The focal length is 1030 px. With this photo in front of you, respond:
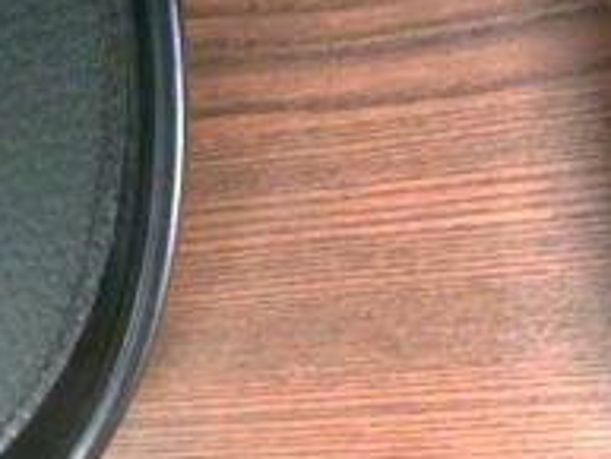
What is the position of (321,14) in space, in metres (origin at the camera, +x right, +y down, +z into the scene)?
(0.003, -0.040, 0.189)

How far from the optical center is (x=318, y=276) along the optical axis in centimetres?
21.7

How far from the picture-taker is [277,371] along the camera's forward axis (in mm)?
231

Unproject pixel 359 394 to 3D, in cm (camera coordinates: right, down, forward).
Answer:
(1.2, 3.6, 23.0)

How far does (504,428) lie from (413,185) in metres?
0.062

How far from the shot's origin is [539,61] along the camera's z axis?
18.8 centimetres

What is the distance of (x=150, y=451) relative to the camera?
0.248m

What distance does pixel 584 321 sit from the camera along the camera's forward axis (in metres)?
0.212

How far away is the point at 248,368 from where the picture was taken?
0.231 meters

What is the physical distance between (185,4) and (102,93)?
24 mm

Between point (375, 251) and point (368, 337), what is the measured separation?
2.1cm

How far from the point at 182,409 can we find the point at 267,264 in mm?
46

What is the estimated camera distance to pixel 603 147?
0.194m

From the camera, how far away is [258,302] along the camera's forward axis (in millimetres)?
222

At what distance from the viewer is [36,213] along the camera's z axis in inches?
8.47

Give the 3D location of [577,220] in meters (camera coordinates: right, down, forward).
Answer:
(0.052, -0.002, 0.202)

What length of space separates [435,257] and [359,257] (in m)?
0.015
